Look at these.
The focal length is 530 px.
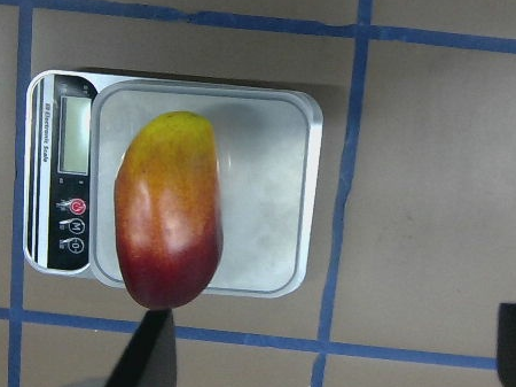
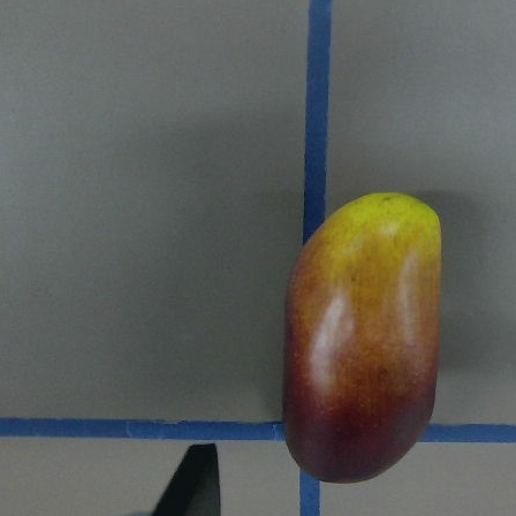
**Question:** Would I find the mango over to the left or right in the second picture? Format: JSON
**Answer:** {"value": "right"}

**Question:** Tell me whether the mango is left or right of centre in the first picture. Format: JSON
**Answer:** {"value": "left"}

